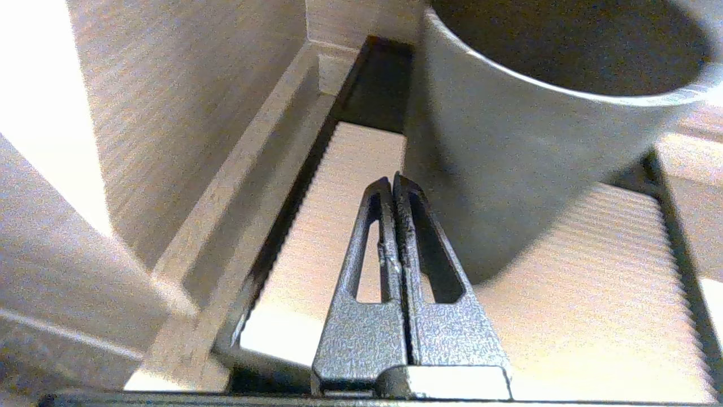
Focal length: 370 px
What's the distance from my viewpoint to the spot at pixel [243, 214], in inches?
The spot at pixel [243, 214] sits about 9.8 inches away.

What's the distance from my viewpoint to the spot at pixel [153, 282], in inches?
The spot at pixel [153, 282] sits about 7.8 inches away.

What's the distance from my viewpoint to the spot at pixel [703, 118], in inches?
The spot at pixel [703, 118] sits about 11.8 inches away.

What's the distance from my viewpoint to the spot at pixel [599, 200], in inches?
The spot at pixel [599, 200] sits about 8.5 inches away.

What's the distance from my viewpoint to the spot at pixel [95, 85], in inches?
The spot at pixel [95, 85] sits about 5.3 inches away.

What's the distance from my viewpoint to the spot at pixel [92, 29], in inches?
The spot at pixel [92, 29] sits about 5.0 inches away.

